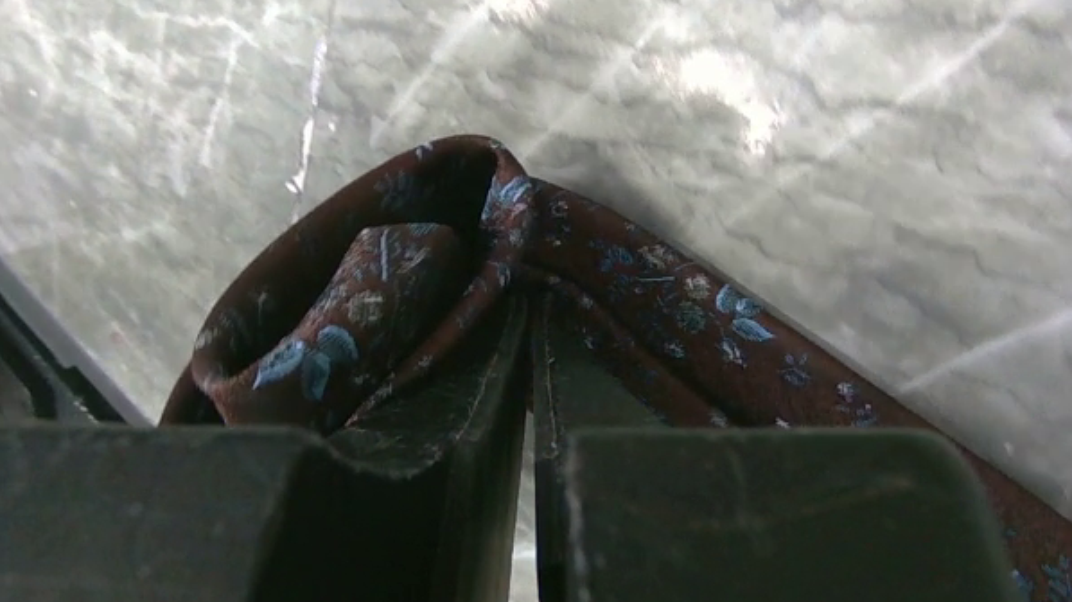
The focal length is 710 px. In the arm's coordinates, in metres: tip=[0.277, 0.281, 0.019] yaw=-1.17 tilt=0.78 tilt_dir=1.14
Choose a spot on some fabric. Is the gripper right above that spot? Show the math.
Fabric: pixel (345, 315)
Where the gripper would land: (550, 298)
Gap right in the image ≈ -0.002 m
Gap up in the image ≈ 0.017 m (measured parallel to the ground, though from here the point appears below the landing spot)
Image right, in the arm's axes = (cos(yaw), sin(yaw)) = (cos(-1.17), sin(-1.17)) = (0.390, -0.921)
Image up, in the arm's axes = (-sin(yaw), cos(yaw)) = (0.921, 0.390)
Move = gap right × image right + gap up × image up = -0.002 × (0.390, -0.921) + 0.017 × (0.921, 0.390) = (0.015, 0.008) m
Target = tip + move = (0.277, 0.281) + (0.015, 0.008) = (0.292, 0.289) m
Distance to move = √(0.015² + 0.008²) = 0.017 m
Lined up (within 0.02 m)? 0.017 < 0.02, so yes
